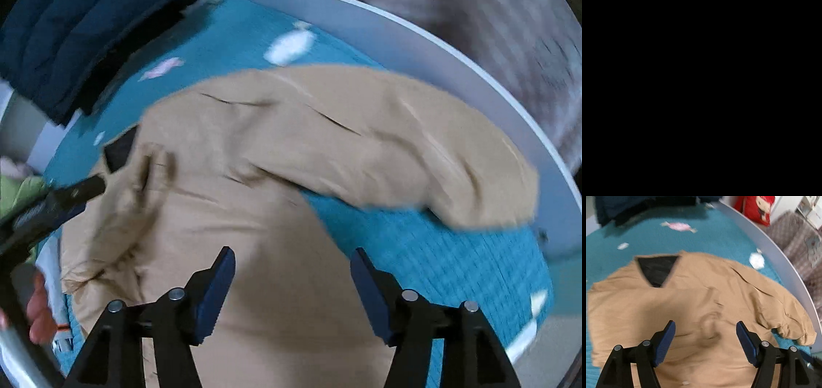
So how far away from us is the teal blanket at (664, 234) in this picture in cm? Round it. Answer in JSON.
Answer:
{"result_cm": 35}
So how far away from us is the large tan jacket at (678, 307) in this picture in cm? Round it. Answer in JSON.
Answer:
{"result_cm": 20}
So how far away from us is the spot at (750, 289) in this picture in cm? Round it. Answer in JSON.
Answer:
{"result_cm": 25}
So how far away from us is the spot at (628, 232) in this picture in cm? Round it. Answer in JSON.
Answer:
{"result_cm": 34}
